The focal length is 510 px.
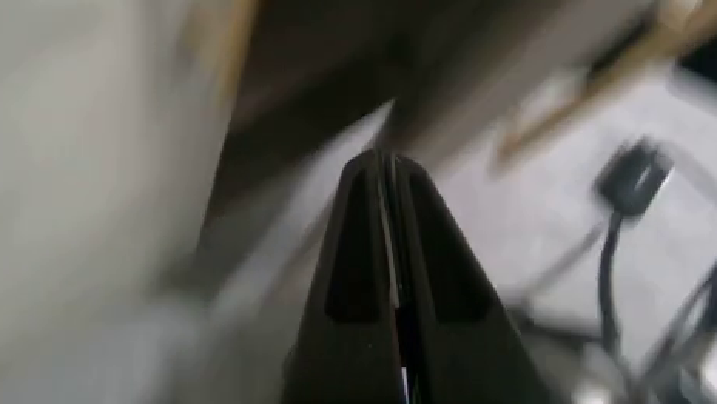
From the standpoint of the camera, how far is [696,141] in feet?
4.505

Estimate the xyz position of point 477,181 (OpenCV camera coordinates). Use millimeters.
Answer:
(233, -41, 995)

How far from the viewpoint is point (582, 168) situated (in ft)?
3.734

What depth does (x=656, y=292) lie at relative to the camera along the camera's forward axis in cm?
109.2

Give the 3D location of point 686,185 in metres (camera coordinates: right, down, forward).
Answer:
(0.828, -0.041, 1.273)

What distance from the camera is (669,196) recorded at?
4.041ft

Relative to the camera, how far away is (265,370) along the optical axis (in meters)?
0.713

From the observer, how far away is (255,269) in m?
0.749

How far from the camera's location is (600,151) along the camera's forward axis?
3.883 feet

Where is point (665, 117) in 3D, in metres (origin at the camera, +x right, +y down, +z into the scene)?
(0.817, -0.224, 1.342)

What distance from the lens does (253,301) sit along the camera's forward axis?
736mm

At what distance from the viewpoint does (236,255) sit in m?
0.742
